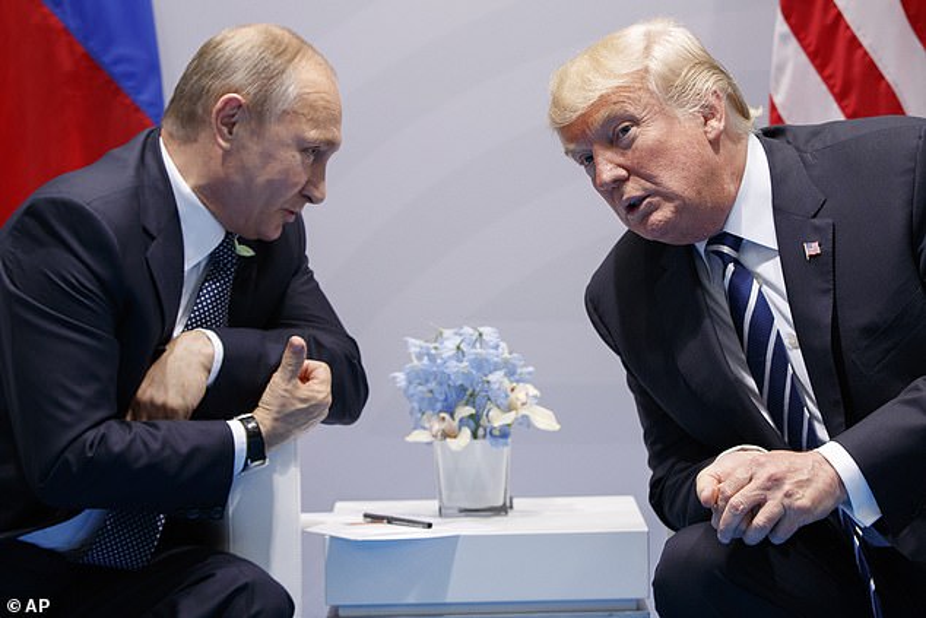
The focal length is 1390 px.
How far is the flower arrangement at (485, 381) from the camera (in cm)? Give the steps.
Opposite edges: (405, 339), (558, 430)
Real size parallel to the image plane ≈ 37.9 cm
Apparent size = √((558 - 405)² + (430 - 339)²) = 178 px
Distance from the camera = focal length · real size / apparent size = 1390 · 37.9 / 178 = 296.0 cm
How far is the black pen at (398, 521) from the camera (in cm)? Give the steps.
Opposite edges: (362, 516), (432, 524)
Real size parallel to the image plane ≈ 14.5 cm
Apparent size = √((432 - 362)² + (524 - 516)²) = 70 px
Distance from the camera = focal length · real size / apparent size = 1390 · 14.5 / 70 = 287.9 cm
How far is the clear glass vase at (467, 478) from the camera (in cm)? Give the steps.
Opposite edges: (436, 476), (509, 476)
Real size parallel to the image plane ≈ 15.5 cm
Apparent size = 509 - 436 = 73 px
Distance from the camera = focal length · real size / apparent size = 1390 · 15.5 / 73 = 295.1 cm
